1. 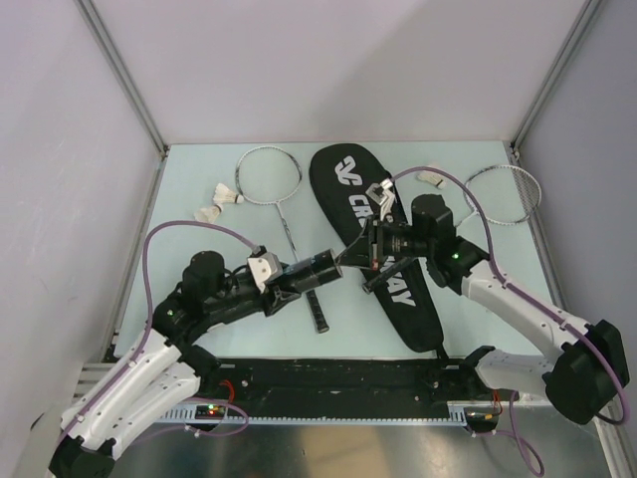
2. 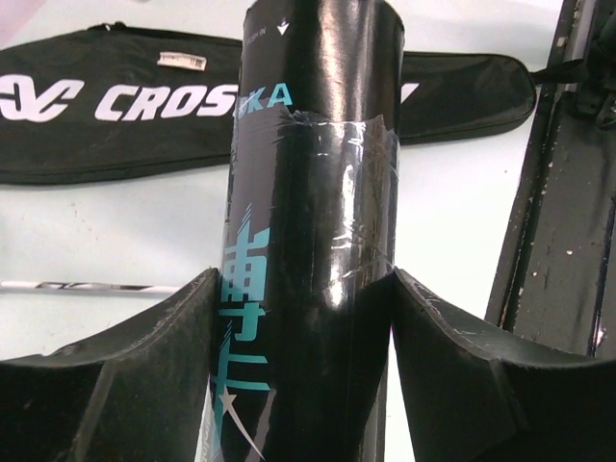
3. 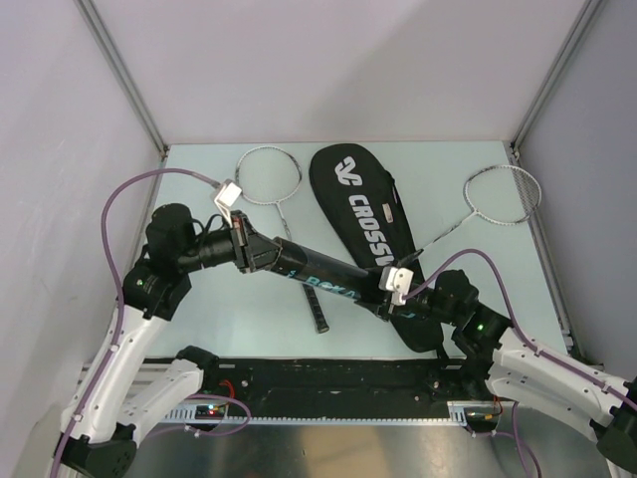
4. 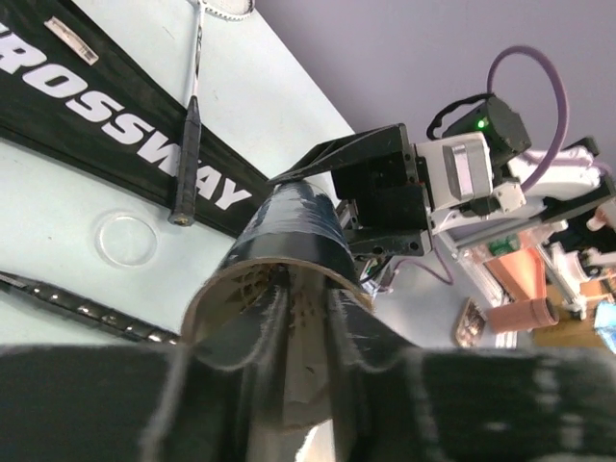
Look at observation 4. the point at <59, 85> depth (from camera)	0.425m
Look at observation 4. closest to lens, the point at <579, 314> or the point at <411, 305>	the point at <411, 305>
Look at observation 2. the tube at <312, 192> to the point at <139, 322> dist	0.060m
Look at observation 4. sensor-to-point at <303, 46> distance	0.780m
